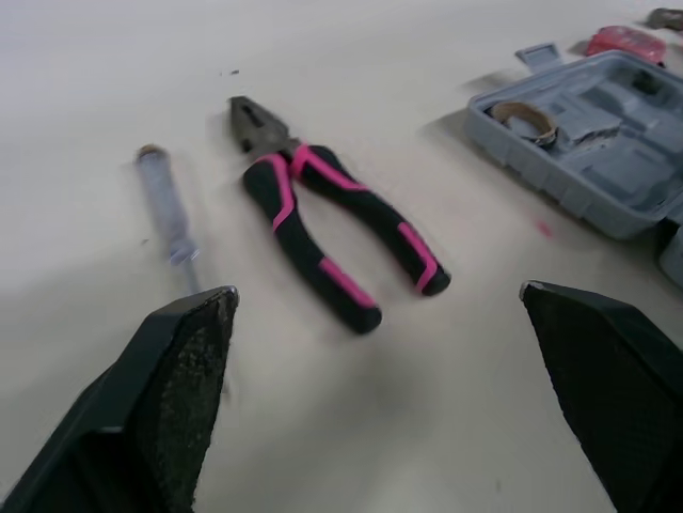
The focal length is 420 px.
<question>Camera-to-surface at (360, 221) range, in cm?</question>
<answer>The distance from the camera to the surface at (360, 221) is 19.0 cm.</answer>
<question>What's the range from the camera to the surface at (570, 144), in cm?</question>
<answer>In camera coordinates, the surface at (570, 144) has a depth of 23.9 cm.</answer>
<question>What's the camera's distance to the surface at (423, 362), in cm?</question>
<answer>Along the camera's viewing axis, the surface at (423, 362) is 15.2 cm out.</answer>
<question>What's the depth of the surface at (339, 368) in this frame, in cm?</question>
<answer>The camera is separated from the surface at (339, 368) by 14.6 cm.</answer>
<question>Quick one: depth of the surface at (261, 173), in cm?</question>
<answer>Relative to the camera, the surface at (261, 173) sits at a depth of 18.3 cm.</answer>
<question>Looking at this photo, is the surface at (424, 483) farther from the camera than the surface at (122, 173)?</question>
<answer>Nope.</answer>
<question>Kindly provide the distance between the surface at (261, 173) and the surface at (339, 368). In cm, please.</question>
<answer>The real-world distance between the surface at (261, 173) and the surface at (339, 368) is approximately 9.1 cm.</answer>
